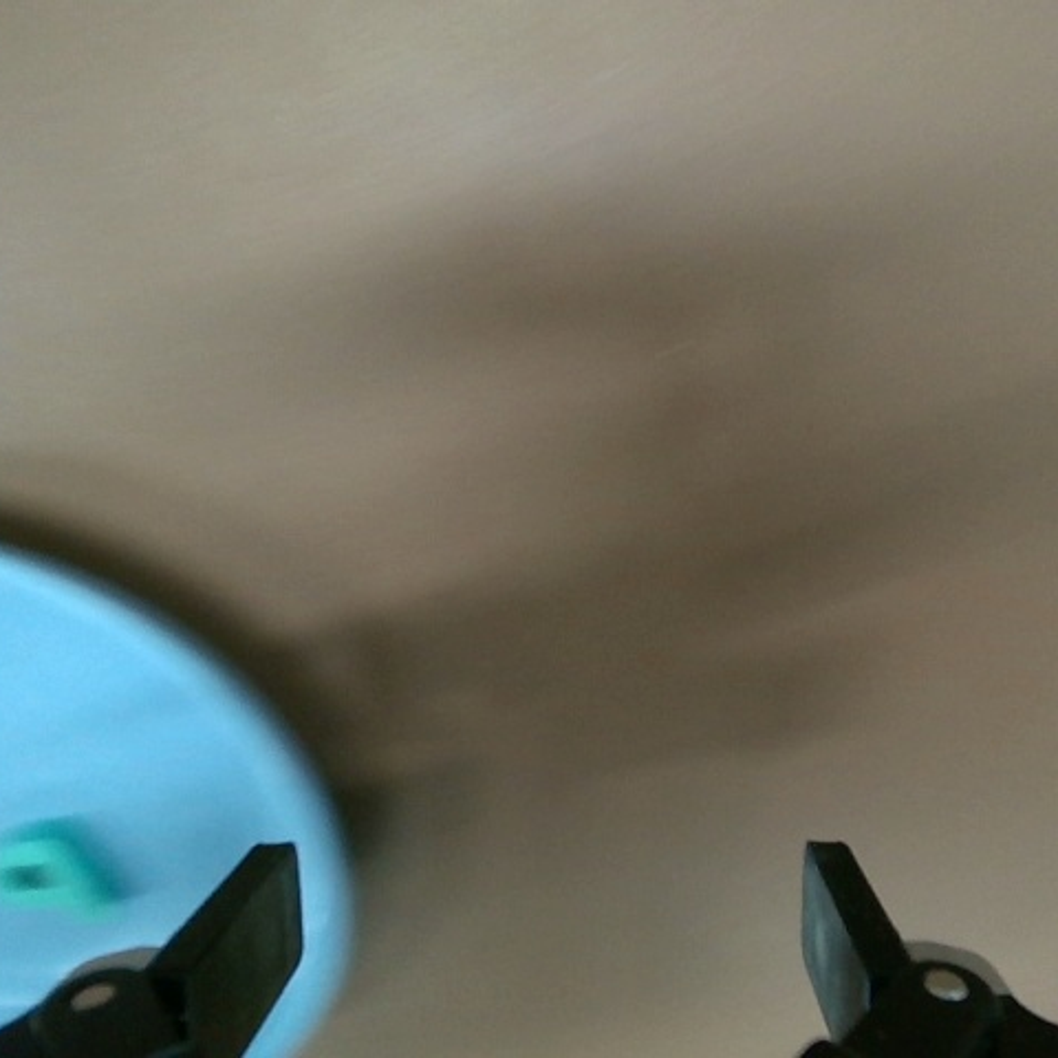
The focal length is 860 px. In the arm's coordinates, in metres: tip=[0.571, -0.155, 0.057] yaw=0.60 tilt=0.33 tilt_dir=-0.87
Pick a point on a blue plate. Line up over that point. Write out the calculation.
Blue plate: pixel (73, 706)
Spot straight below the gripper: (558, 680)
Gap right in the picture ≈ -0.121 m
Gap up in the picture ≈ 0.003 m
Picture right, in the arm's axes = (cos(yaw), sin(yaw)) = (cos(0.60), sin(0.60)) = (0.825, 0.565)
Picture up, in the arm's axes = (-sin(yaw), cos(yaw)) = (-0.565, 0.825)
Move = gap right × picture right + gap up × picture up = -0.121 × (0.825, 0.565) + 0.003 × (-0.565, 0.825) = (-0.102, -0.066) m
Target = tip + move = (0.571, -0.155) + (-0.102, -0.066) = (0.469, -0.221) m
Length of the move = √((-0.102)² + (-0.066)²) = 0.121 m
Lined up before the move (within 0.02 m)? 0.121 ≥ 0.02, so no
